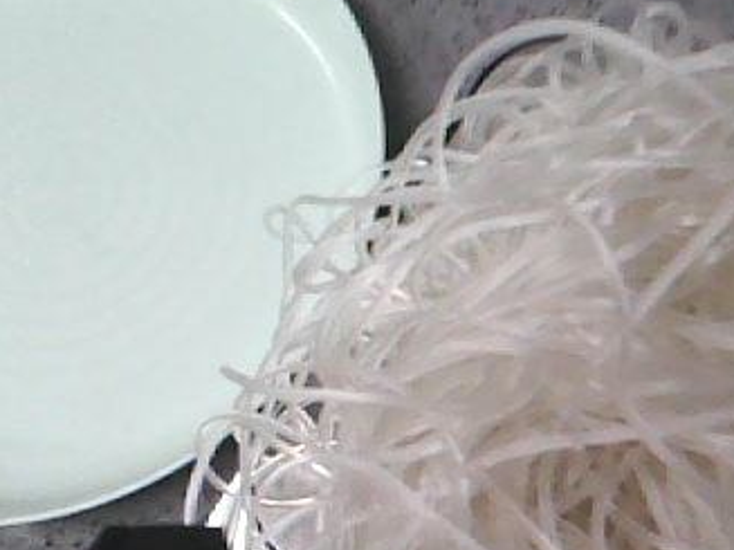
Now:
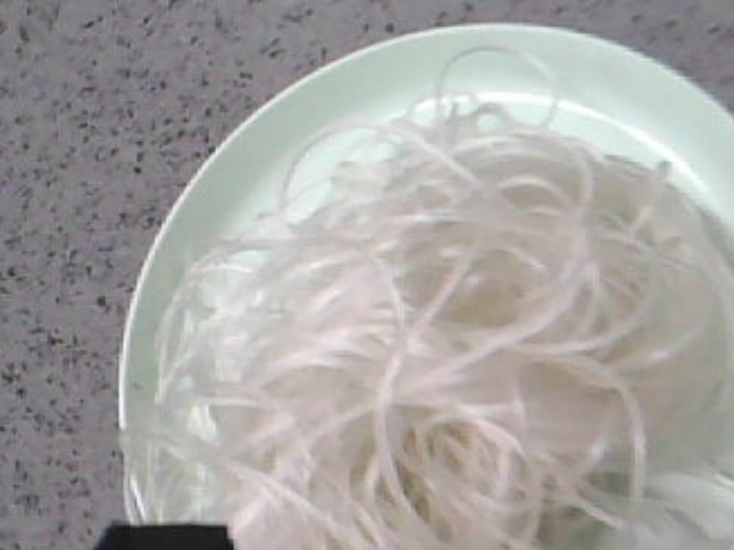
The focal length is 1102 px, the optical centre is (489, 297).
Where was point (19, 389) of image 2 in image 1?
out of view
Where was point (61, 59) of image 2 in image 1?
out of view
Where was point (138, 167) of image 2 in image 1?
out of view
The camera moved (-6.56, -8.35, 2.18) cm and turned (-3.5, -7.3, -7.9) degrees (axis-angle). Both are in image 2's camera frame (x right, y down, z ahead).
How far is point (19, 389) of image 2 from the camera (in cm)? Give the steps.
Same point in image 1: out of view, so can't triangulate
Depth: about 32.3 cm
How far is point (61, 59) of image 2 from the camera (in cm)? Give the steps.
Same point in image 1: out of view, so can't triangulate
Depth: about 35.7 cm
